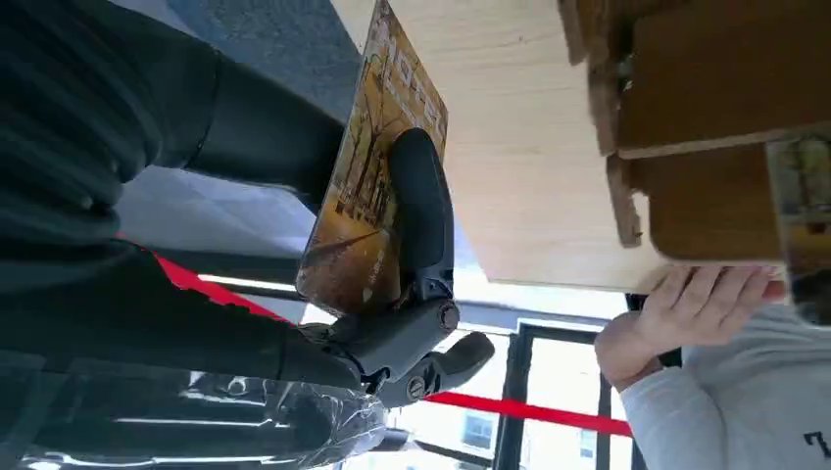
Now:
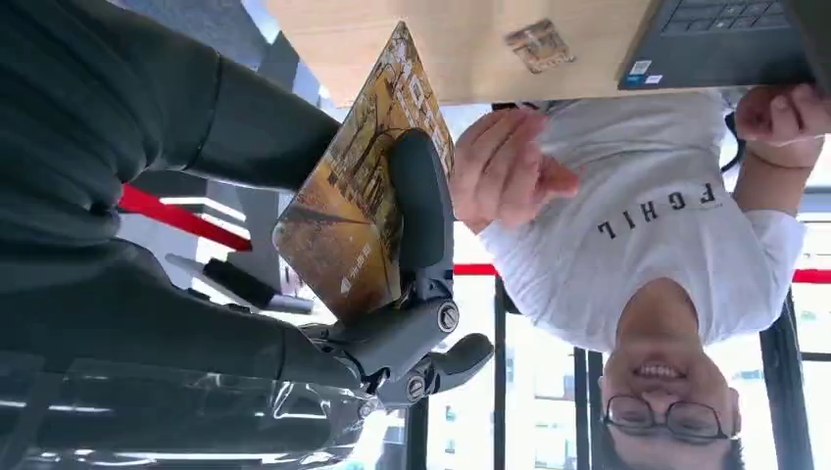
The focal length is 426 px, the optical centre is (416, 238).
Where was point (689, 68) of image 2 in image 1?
out of view
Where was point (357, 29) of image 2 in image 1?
[535, 226]
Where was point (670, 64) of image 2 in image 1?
out of view
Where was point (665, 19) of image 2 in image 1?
out of view
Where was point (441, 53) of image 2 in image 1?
[622, 251]
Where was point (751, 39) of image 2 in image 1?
out of view
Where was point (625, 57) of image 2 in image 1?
out of view
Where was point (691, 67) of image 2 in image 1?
out of view
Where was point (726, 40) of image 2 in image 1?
out of view
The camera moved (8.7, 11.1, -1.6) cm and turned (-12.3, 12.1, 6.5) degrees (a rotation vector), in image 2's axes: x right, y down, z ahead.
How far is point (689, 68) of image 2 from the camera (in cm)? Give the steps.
Match in image 1: out of view, so can't triangulate
Depth ≈ 47.0 cm
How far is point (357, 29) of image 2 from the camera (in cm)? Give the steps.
Match in image 1: (535, 226)
Lens distortion: small
Without the rotation = (535, 226) rotated by (12.3, -12.1, -6.5) degrees = (437, 126)
Parallax in y = 126 - 29 = 97 px
Pixels from centre = 126 - 238 = -112 px
Depth = (focal length × move down - pixels from centre × move ahead) / parallax = (426 × 11.1 - (-112) × (-1.6)) / 97 = (4728.6 - 179.2) / 97 = 4549.4 / 97 = 46.9 cm
